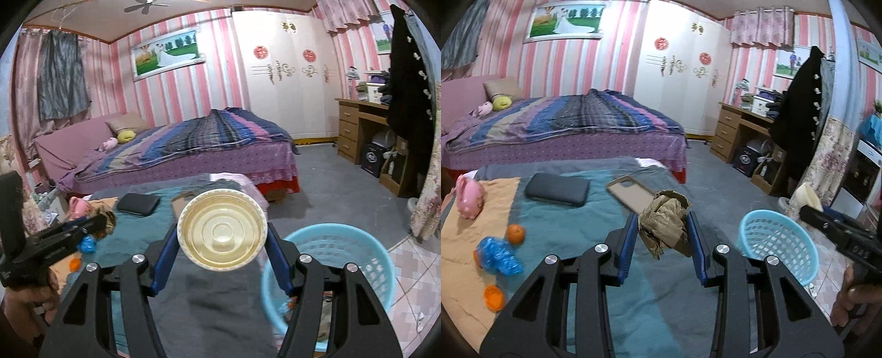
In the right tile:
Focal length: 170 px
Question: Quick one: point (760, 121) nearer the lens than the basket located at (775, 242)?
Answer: no

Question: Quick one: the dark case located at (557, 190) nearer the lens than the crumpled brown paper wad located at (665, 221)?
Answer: no

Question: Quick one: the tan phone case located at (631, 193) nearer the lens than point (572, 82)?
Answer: yes

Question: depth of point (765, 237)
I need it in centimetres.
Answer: Point (765, 237) sits about 41.5 centimetres away.

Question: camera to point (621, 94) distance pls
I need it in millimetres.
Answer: Its depth is about 2467 millimetres.

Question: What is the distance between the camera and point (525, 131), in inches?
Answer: Roughly 26.5 inches.

